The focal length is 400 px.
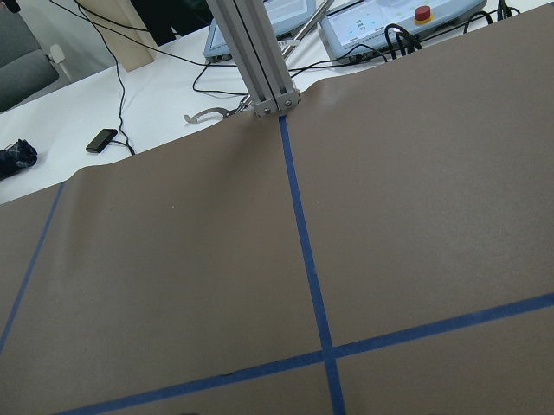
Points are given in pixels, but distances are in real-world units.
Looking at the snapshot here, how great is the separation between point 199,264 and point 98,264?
15.9 cm

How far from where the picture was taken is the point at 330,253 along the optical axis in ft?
1.353

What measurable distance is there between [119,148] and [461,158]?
29.40 inches

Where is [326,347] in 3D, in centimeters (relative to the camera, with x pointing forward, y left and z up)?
(35.2, -4.4, -12.5)

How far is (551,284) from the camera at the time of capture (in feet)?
1.053

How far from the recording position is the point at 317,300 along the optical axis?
38.4 centimetres

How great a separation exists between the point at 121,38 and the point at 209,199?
81.1cm

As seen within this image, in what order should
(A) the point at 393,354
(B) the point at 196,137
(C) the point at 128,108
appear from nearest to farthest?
1. (A) the point at 393,354
2. (B) the point at 196,137
3. (C) the point at 128,108

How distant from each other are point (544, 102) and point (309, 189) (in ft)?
0.908

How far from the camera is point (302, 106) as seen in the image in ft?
1.934

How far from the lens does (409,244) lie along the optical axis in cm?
38.8

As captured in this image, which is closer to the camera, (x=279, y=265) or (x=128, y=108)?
(x=279, y=265)

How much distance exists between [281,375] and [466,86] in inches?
16.05

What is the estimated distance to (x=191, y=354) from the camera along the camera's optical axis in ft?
1.294

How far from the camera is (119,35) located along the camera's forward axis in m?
1.101

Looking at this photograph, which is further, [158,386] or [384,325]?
[158,386]

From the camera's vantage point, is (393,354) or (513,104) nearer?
(393,354)

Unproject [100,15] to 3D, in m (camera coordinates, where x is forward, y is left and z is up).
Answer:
(1.061, 0.470, 0.507)

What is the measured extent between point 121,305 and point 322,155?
30.4 centimetres

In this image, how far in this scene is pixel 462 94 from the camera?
49.2 cm

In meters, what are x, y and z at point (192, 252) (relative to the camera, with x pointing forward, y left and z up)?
(0.481, 0.102, -0.057)

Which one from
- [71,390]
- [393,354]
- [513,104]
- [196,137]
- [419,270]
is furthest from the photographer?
[196,137]

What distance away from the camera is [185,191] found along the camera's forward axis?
560 millimetres
